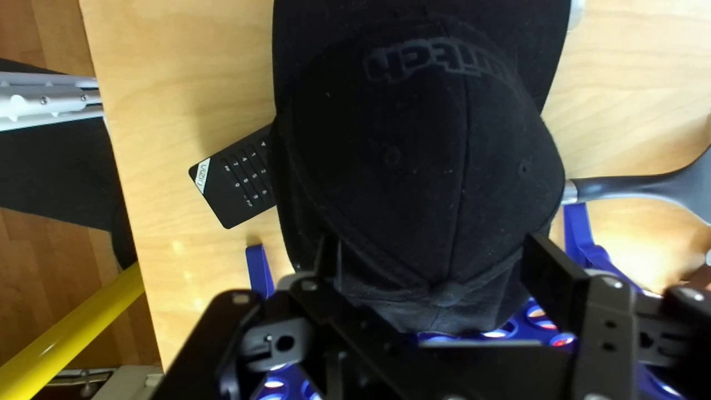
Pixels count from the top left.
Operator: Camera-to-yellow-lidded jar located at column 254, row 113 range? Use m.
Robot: yellow-lidded jar not visible
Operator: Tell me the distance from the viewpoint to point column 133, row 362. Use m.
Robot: 1.301 m
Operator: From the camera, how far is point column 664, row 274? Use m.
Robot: 0.350 m
